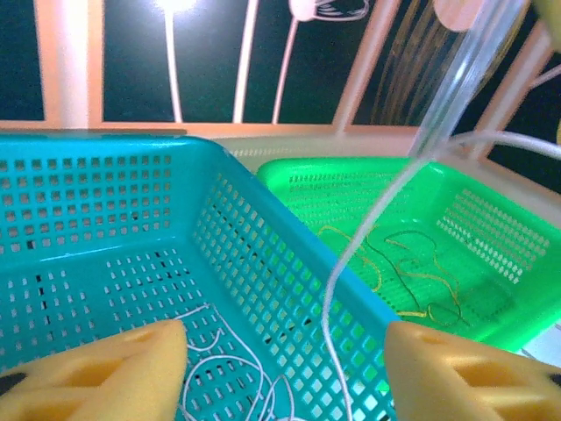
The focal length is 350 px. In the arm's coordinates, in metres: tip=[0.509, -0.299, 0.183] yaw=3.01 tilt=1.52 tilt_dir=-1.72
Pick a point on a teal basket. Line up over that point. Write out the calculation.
Teal basket: at (106, 220)
Going straight down, the gripper lands: below the picture
Gap right in the picture ≈ -0.131 m
Gap up in the picture ≈ 0.206 m
Picture right, in the arm's axes = (cos(yaw), sin(yaw)) = (cos(3.01), sin(3.01)) = (-0.991, 0.131)
Picture up, in the arm's axes = (-sin(yaw), cos(yaw)) = (-0.131, -0.991)
Move = gap right · picture right + gap up · picture up = -0.131 · (-0.991, 0.131) + 0.206 · (-0.131, -0.991) = (0.103, -0.221) m
New position = tip + move = (0.509, -0.299) + (0.103, -0.221) = (0.612, -0.520) m
Length of the move = √(0.103² + (-0.221)²) = 0.244 m
Lined up to begin with (within 0.02 m)? 0.244 ≥ 0.02, so no
